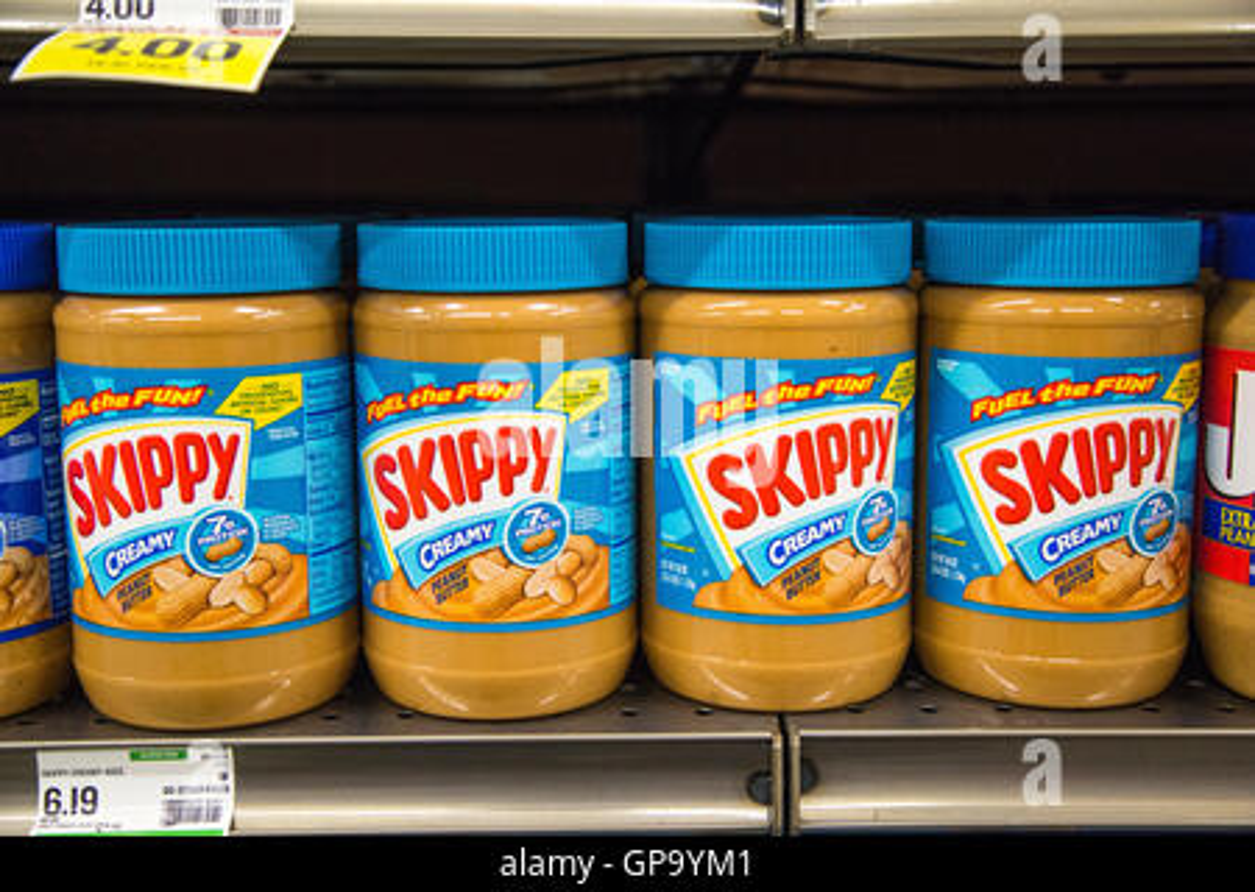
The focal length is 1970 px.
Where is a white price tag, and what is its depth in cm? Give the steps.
Position in the image: (135, 793)
Endpoints: (40, 795), (232, 790)
Apparent size = sqrt((232 - 40)^2 + (795 - 790)^2) = 192 px
Real size: about 6.6 cm
Distance from the camera = focal length * real size / apparent size = 1970 * 6.6 / 192 = 67.7 cm
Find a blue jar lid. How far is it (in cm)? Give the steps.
Position in the image: (196, 257)
Endpoints: (57, 257), (338, 255)
Apparent size = sqrt((338 - 57)^2 + (257 - 255)^2) = 281 px
Real size: about 9.5 cm
Distance from the camera = focal length * real size / apparent size = 1970 * 9.5 / 281 = 66.6 cm
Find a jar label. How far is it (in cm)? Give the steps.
Position in the image: (207, 497)
Endpoints: (68, 500), (350, 497)
Apparent size = sqrt((350 - 68)^2 + (500 - 497)^2) = 282 px
Real size: about 9.7 cm
Distance from the camera = focal length * real size / apparent size = 1970 * 9.7 / 282 = 67.8 cm
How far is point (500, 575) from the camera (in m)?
0.681
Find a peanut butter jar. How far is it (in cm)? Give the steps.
Position in the image: (207, 469)
Endpoints: (196, 224), (218, 726)
Apparent size = sqrt((218 - 196)^2 + (726 - 224)^2) = 502 px
Real size: about 17.3 cm
Distance from the camera = focal length * real size / apparent size = 1970 * 17.3 / 502 = 67.9 cm
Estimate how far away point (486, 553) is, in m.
0.680
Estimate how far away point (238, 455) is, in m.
0.672
